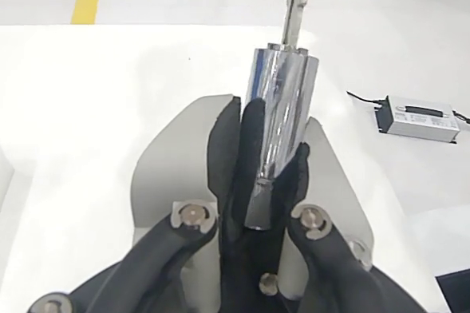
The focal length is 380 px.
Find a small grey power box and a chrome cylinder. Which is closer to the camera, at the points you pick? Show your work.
Small grey power box: pixel (404, 116), depth ≈ 136.3 cm
Chrome cylinder: pixel (283, 76), depth ≈ 11.0 cm
Compare the depths: 11.0 < 136.3
Closer to the camera: chrome cylinder
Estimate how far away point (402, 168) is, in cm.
129.7
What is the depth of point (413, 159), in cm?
132.4
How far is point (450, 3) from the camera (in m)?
2.145
